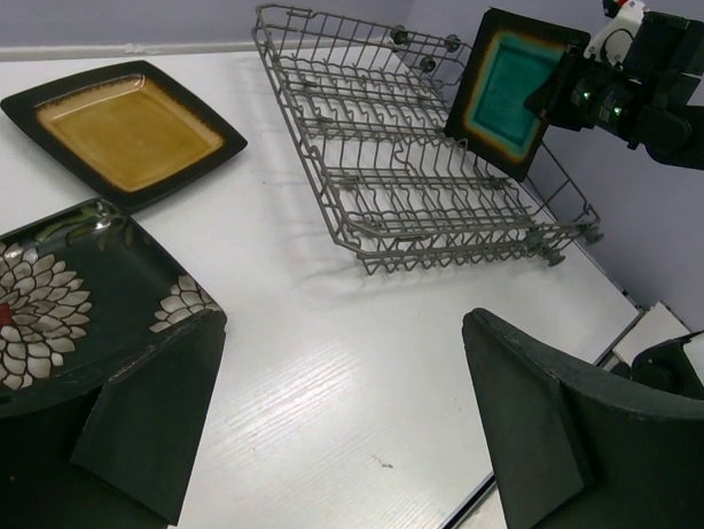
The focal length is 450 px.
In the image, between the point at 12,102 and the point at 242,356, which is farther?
the point at 12,102

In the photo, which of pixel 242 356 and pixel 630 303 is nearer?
pixel 242 356

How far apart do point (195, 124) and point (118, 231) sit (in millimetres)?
196

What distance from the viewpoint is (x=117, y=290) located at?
423 mm

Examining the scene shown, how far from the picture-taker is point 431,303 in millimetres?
560

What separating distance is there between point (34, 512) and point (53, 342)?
14.66 inches

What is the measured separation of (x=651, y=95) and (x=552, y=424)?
50.2 cm

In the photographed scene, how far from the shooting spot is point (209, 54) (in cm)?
68.7

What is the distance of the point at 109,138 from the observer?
51.9cm

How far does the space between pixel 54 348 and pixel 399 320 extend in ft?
1.118

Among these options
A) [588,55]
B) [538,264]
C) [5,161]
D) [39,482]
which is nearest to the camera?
[39,482]

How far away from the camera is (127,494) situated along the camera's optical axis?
91mm

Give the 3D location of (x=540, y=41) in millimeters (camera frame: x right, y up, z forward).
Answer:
(258, 304, 604)

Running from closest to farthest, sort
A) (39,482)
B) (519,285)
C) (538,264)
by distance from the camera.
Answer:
1. (39,482)
2. (519,285)
3. (538,264)

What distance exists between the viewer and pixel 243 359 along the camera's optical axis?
1.424ft

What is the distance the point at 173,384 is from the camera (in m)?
0.112

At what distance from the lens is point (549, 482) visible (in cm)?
8.5

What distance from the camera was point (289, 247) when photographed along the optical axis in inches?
20.92

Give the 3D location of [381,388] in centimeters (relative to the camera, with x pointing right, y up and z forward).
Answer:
(3.1, -13.0, 47.0)

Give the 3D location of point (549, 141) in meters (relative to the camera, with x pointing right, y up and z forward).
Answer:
(0.353, 0.219, 0.790)

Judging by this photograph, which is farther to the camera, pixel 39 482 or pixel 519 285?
pixel 519 285

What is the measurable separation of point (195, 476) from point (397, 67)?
778mm

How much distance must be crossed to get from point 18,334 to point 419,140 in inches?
23.71
